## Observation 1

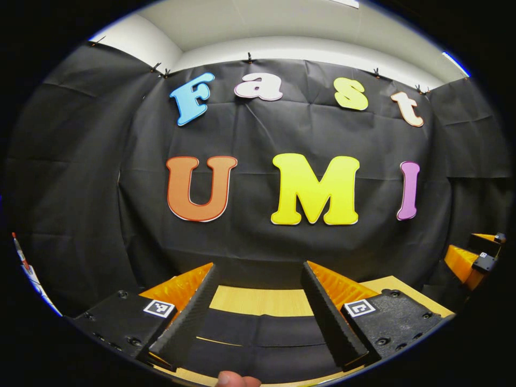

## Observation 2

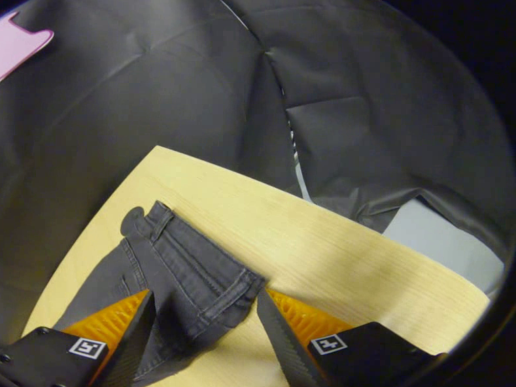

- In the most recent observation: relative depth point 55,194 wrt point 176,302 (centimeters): 9.3
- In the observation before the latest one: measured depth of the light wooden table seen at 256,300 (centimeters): 53.9
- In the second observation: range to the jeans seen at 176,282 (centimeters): 15.7
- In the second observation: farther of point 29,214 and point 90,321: point 29,214
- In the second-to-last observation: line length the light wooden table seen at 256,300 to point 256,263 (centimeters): 17.9
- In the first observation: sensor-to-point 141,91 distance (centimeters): 68.5
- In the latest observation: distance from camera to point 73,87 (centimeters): 19.3
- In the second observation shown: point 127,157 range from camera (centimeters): 32.1
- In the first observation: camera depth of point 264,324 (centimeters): 37.9
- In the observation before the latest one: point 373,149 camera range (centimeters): 64.0
